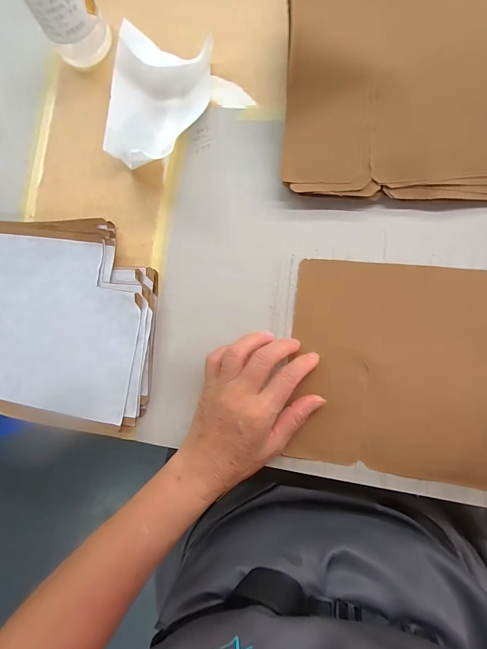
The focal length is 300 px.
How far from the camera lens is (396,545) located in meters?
0.269

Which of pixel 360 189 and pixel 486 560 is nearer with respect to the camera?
pixel 360 189

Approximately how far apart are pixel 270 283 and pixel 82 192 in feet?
0.792

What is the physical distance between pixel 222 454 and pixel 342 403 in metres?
0.122

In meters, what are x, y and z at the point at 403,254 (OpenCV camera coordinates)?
(0.156, -0.068, 0.296)

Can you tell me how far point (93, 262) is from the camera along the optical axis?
31.8cm

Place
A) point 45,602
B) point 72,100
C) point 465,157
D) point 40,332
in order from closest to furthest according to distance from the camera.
point 45,602 → point 465,157 → point 40,332 → point 72,100

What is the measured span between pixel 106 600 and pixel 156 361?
0.199m

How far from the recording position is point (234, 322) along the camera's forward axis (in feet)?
1.018

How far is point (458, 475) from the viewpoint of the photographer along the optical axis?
0.893 feet

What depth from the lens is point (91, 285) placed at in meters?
0.320

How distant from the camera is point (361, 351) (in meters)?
0.293

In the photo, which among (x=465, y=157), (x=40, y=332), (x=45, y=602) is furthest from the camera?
(x=40, y=332)

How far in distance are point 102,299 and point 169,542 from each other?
232 mm

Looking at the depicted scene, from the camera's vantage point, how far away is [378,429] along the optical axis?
0.936ft

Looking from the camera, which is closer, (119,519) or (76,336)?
(119,519)

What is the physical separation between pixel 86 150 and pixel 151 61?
0.118m

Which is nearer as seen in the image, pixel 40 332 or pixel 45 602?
pixel 45 602

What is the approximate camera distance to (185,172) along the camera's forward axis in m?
0.332

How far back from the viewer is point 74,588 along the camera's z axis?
247 mm

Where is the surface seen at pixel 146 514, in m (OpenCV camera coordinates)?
(-0.082, 0.160, 0.256)

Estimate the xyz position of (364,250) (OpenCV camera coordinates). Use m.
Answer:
(0.121, -0.073, 0.301)
